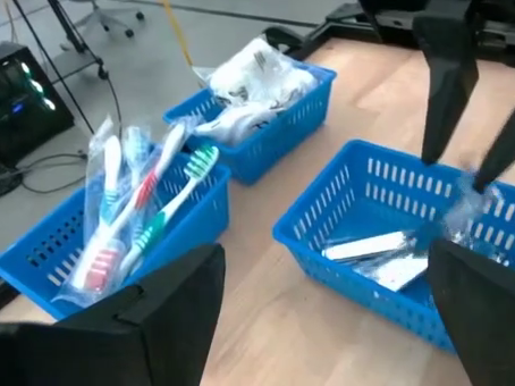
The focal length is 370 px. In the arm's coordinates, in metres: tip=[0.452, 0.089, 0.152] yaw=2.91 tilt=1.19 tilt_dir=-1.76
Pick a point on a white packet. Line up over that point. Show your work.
White packet: pixel (373, 246)
Going straight down, the gripper lands: below the picture
Offset right in the picture ≈ 0.037 m
Offset up in the picture ≈ 0.107 m
Picture right, in the arm's axes = (cos(yaw), sin(yaw)) = (cos(2.91), sin(2.91)) = (-0.973, 0.230)
Picture up, in the arm's axes = (-sin(yaw), cos(yaw)) = (-0.230, -0.973)
Move = offset right · picture right + offset up · picture up = 0.037 · (-0.973, 0.230) + 0.107 · (-0.230, -0.973) = (-0.061, -0.096) m
Target = tip + move = (0.452, 0.089) + (-0.061, -0.096) = (0.391, -0.007) m
Length of the move = √((-0.061)² + (-0.096)²) = 0.114 m
Lined up before moving (within 0.02 m)? 0.114 ≥ 0.02, so no
